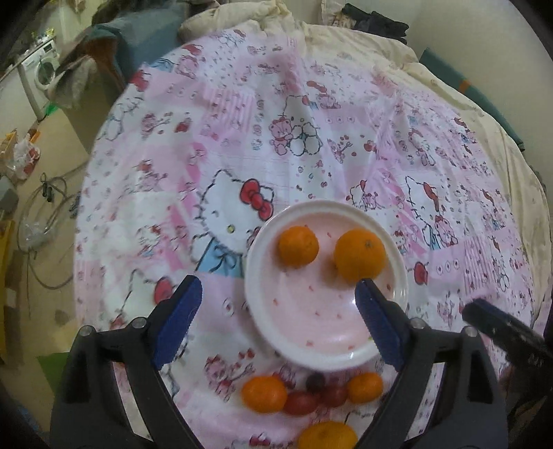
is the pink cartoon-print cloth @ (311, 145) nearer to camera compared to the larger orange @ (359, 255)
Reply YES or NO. NO.
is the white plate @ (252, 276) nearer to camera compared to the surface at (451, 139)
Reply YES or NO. YES.
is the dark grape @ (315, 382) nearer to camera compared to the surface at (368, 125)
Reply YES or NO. YES.
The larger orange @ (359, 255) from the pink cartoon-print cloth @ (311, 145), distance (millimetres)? Approx. 179 millimetres.
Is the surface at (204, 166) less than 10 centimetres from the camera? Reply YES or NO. NO.
